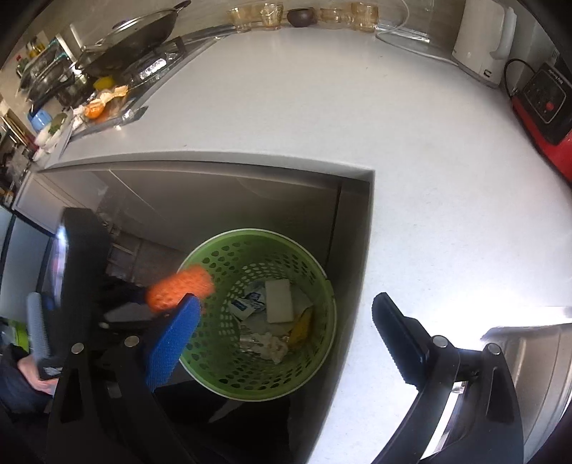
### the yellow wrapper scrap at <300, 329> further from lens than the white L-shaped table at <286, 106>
yes

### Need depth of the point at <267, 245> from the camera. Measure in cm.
36.3 cm

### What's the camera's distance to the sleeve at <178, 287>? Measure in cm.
20.3 cm

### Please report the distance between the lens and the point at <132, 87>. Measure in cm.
37.1 cm

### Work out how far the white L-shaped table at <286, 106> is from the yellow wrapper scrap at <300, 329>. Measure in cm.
43.4 cm

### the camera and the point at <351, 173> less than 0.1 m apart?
no

